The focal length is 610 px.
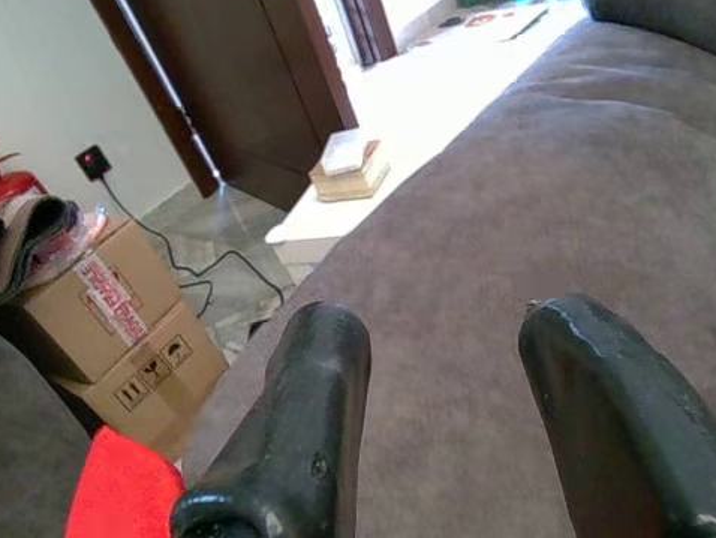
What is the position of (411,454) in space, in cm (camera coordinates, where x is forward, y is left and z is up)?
(28.2, -2.5, -8.8)

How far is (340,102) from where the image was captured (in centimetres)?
120.5

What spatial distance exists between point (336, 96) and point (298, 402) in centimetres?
118.0

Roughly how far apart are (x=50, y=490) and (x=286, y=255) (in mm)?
471

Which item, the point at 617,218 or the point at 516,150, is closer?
the point at 617,218

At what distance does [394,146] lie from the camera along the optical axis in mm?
1041

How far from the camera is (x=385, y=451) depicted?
0.285m

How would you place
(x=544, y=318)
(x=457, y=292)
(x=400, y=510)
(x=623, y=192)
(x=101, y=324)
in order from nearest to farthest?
(x=544, y=318) → (x=400, y=510) → (x=457, y=292) → (x=623, y=192) → (x=101, y=324)

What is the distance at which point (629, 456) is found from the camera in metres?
0.065

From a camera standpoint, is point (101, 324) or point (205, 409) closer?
point (205, 409)

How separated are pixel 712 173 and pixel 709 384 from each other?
18.1cm

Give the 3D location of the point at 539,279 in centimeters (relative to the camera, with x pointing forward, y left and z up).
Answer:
(34.4, -10.5, -0.6)

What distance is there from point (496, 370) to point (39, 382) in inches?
27.86

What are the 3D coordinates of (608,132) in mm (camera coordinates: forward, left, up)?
(456, -191, 104)

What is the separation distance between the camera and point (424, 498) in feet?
0.889

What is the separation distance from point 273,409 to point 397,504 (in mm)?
225

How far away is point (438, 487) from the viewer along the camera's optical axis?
0.272 metres

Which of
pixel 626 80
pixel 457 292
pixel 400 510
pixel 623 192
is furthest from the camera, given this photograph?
pixel 626 80

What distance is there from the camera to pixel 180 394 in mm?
1131

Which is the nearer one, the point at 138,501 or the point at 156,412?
the point at 138,501

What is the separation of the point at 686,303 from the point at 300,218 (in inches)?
27.55

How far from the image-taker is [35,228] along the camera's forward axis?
0.896m

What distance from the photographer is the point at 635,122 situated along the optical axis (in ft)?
1.534
